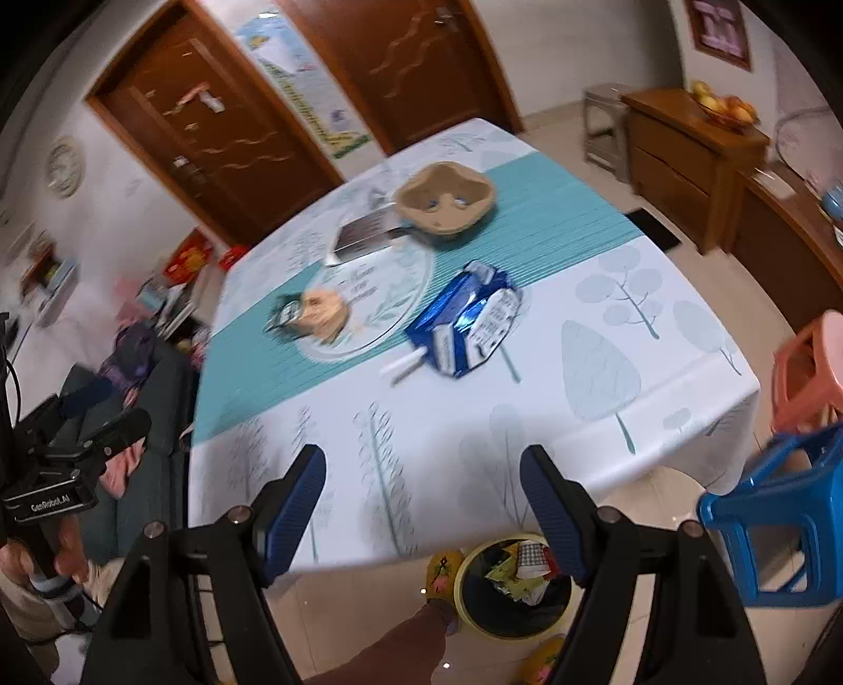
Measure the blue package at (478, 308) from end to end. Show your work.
Physical size ≈ 9.8 cm
Edges: (428, 363), (509, 276)
Apparent size = sqrt((509 - 428)^2 + (363 - 276)^2) = 119 px
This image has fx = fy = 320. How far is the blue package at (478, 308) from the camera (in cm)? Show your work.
Distance = focal length * physical size / apparent size = 320 * 9.8 / 119 = 26.4 cm
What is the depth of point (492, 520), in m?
0.20
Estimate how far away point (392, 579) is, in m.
0.80
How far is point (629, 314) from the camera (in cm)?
22.0
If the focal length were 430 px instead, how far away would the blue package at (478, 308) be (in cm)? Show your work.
Distance = focal length * physical size / apparent size = 430 * 9.8 / 119 = 35.4 cm
